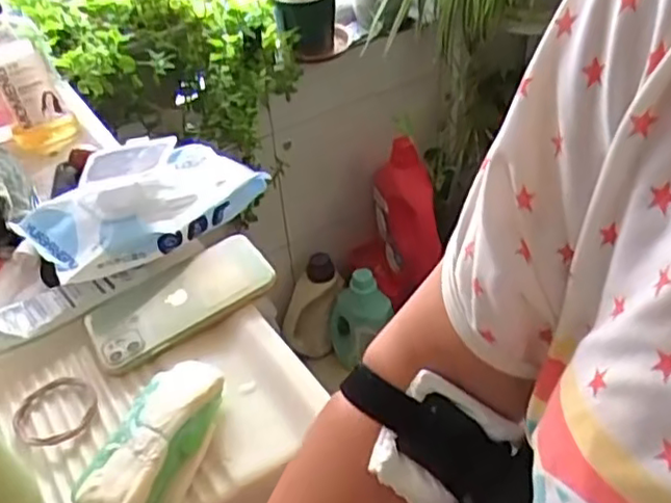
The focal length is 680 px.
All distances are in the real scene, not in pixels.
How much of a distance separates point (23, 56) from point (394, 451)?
2.101ft

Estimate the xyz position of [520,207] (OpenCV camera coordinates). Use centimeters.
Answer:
(7.5, -1.8, 27.5)

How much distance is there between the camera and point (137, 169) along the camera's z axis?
2.100ft

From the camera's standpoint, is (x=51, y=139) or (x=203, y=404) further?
(x=51, y=139)

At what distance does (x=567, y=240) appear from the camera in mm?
269

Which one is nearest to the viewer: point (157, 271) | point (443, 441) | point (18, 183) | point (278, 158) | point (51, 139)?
point (443, 441)

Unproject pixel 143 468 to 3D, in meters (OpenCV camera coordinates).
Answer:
(-0.119, 0.134, 0.418)

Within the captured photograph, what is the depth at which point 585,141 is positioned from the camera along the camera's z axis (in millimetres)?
249

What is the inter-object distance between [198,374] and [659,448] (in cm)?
33.1

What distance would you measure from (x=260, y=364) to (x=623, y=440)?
312 mm

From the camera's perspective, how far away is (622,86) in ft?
0.764

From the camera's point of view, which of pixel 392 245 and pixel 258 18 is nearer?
pixel 258 18

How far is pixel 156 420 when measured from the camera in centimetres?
44.1

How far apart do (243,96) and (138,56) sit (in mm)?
250

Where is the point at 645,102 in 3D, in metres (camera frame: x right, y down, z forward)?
(0.103, -0.049, 0.223)

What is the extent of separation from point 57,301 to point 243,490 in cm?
23.9

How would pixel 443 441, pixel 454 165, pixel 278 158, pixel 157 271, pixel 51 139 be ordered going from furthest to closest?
pixel 454 165 → pixel 278 158 → pixel 51 139 → pixel 157 271 → pixel 443 441

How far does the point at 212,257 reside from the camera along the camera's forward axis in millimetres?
594

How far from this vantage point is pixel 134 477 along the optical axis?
41.4cm

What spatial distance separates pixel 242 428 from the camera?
47.2cm

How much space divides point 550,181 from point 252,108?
111.6 centimetres

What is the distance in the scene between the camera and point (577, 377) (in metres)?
0.254

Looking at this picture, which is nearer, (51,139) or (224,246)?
(224,246)
